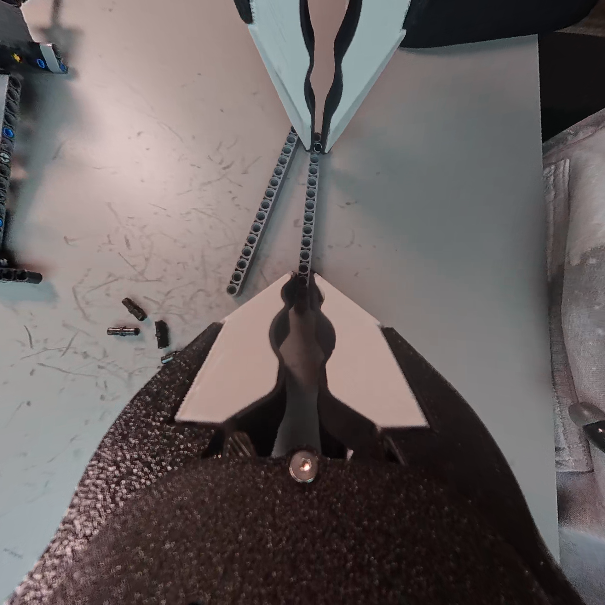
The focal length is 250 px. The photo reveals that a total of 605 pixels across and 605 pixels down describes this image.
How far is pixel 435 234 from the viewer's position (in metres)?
0.160

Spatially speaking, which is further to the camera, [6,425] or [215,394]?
[6,425]

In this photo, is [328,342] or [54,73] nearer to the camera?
[328,342]

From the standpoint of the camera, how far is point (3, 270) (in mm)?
144

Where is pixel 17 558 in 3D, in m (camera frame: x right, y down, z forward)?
(-0.145, 0.130, 0.129)

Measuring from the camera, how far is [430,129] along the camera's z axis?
0.173 metres

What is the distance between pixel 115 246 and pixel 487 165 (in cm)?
24.6

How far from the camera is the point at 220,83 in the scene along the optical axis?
0.180 metres

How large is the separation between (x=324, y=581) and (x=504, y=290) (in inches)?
6.76

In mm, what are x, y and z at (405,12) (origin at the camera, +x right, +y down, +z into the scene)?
(39, -108, 95)

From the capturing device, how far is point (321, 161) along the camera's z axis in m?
0.169

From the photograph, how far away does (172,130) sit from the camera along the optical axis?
0.174 meters

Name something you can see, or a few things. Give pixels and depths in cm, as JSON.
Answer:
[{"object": "desk", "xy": [425, 229], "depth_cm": 16.0}]

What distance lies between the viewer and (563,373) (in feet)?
0.466

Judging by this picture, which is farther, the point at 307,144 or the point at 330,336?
the point at 307,144

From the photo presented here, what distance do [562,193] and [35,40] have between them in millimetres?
380

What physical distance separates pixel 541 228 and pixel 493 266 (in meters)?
0.041

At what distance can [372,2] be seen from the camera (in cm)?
9.2
